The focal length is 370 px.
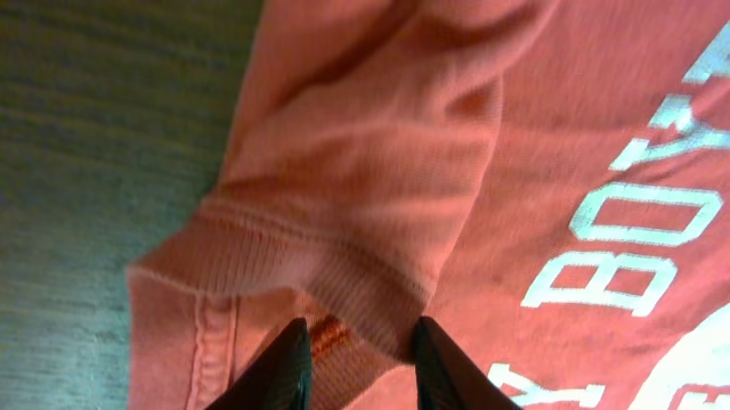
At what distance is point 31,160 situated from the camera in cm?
9.0

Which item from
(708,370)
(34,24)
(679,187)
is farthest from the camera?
(708,370)

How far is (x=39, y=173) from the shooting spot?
3.60 inches

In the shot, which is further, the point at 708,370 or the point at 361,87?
the point at 708,370

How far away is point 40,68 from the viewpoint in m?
0.085

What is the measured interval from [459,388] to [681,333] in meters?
0.105

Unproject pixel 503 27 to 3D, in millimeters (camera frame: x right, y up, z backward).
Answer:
(31, 40, -83)

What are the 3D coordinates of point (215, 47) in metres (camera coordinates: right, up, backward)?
(-0.035, 0.037, -0.086)

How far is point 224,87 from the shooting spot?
89 mm

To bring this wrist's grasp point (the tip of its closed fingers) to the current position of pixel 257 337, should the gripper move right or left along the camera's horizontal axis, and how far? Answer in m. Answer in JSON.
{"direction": "left", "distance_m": 0.029}

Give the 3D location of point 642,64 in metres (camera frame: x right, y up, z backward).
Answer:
(0.070, 0.036, -0.093)

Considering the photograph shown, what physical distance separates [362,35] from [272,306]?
0.072 meters

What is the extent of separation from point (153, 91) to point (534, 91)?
9.3cm

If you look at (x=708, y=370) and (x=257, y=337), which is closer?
(x=257, y=337)

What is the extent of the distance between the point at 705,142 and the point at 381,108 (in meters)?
0.091

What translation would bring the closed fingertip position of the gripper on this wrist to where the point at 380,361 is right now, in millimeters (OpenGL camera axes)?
(5, -8, -4)

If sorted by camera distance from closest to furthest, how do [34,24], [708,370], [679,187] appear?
1. [34,24]
2. [679,187]
3. [708,370]

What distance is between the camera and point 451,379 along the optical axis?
0.063 meters

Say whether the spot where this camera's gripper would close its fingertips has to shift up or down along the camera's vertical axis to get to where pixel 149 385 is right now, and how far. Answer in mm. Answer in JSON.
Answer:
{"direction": "down", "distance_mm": 18}

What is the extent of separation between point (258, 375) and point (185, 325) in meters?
0.044

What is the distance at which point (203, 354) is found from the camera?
10.1 centimetres

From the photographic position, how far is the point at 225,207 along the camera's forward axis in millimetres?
85

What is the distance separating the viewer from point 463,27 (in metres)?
0.082

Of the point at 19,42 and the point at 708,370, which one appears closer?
the point at 19,42

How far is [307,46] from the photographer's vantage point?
84mm

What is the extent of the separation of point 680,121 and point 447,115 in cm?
6.6

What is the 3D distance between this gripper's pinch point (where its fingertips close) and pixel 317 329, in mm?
13
